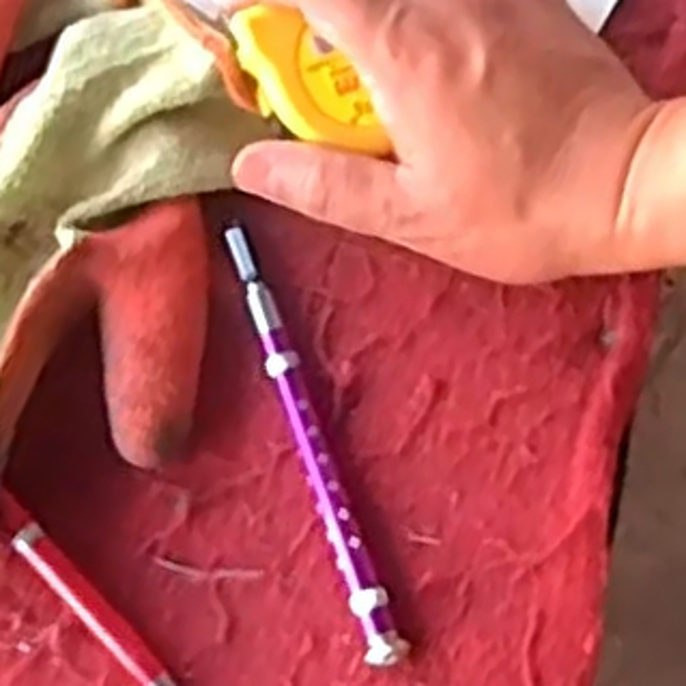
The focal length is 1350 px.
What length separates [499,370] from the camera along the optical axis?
492 millimetres

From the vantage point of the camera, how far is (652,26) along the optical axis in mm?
537

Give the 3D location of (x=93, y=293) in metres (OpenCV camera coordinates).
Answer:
(-0.086, -0.017, 0.478)

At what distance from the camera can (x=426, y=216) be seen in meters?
0.468

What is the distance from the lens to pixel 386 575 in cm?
46.5

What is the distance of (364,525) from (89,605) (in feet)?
0.321

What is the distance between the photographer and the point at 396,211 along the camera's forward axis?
0.470 meters

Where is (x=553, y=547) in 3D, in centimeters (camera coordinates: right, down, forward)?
(7.4, 7.2, 46.9)

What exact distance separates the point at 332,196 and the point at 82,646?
17.8 cm

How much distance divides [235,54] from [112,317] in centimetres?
10.2

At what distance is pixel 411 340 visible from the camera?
49.7 cm

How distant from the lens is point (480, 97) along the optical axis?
17.99 inches

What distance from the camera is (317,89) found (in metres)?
0.488

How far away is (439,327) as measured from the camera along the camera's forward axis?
0.498m

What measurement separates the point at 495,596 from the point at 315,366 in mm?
104

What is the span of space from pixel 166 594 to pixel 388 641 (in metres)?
0.081

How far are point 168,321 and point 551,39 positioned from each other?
0.165 metres

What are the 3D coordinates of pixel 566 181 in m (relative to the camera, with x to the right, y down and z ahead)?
(0.076, -0.054, 0.458)
